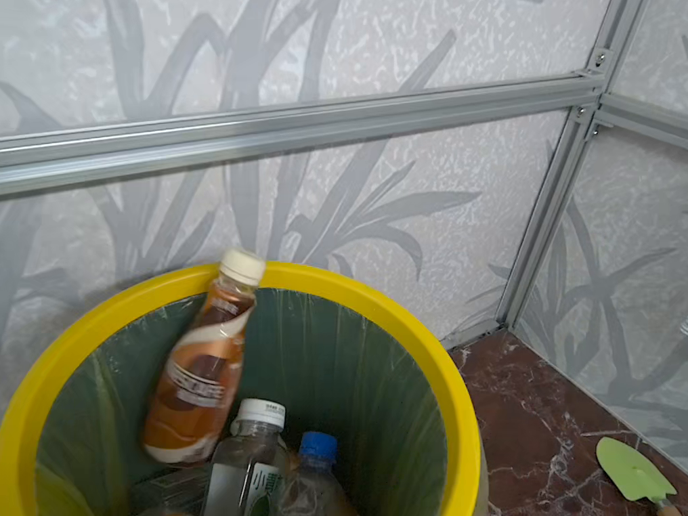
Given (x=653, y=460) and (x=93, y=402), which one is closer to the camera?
(x=93, y=402)

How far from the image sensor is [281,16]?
0.406 m

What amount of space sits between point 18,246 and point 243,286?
0.190 m

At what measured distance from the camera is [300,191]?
1.649 feet

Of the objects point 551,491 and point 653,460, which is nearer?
point 551,491

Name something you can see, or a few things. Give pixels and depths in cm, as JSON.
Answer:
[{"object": "brown bottle", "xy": [196, 384], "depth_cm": 33.1}]

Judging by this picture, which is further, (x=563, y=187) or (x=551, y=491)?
(x=563, y=187)

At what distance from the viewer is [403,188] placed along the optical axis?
0.592 meters

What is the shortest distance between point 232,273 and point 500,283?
62.1 centimetres

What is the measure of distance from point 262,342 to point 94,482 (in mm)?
162

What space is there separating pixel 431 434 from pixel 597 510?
0.415 m

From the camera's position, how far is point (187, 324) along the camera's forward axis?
363 millimetres

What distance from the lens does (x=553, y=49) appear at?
0.625 m

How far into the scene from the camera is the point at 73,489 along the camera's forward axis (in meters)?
0.258

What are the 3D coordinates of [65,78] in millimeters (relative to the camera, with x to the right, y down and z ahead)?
(-203, -120, 333)

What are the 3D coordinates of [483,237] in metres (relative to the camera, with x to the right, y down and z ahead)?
(0.218, -0.027, 0.742)

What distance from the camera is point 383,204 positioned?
586mm

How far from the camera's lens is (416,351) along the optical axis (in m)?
0.326
